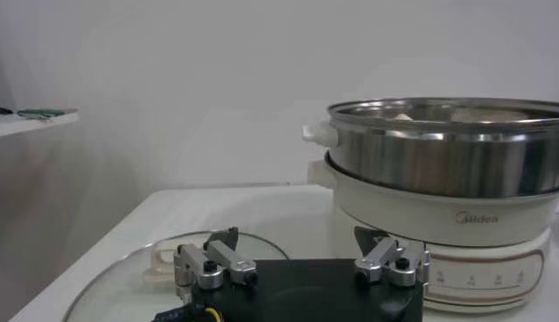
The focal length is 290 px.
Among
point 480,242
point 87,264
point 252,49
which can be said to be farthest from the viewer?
point 252,49

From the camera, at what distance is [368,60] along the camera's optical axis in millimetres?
664

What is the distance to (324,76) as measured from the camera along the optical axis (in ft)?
2.22

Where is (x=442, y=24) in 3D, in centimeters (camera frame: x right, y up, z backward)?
(35.7, 29.9, -63.8)

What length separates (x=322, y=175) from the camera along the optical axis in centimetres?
40.9

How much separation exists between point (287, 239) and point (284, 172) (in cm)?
26.9

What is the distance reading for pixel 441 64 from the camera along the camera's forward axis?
662 millimetres

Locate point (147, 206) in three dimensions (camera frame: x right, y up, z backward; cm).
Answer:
(-30.1, -10.4, -66.0)

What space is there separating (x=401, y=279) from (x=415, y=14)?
25.83 inches

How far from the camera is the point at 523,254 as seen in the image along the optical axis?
0.960 ft

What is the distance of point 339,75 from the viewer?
2.217 ft

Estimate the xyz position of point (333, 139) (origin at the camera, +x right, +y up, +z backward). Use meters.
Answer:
(0.069, 0.027, -0.369)

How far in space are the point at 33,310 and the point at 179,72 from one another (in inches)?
20.26

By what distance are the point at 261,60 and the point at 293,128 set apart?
0.570 feet

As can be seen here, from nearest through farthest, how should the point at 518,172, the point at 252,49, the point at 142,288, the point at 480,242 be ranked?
the point at 518,172
the point at 480,242
the point at 142,288
the point at 252,49

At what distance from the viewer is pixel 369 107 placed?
0.49m

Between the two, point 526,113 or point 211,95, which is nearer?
point 526,113

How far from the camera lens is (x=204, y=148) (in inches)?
28.98

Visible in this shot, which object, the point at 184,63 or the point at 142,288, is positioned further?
the point at 184,63

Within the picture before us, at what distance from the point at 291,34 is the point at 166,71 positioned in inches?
11.89

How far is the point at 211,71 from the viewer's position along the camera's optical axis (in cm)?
68.1

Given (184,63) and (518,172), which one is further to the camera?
(184,63)

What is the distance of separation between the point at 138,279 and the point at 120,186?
44.1cm
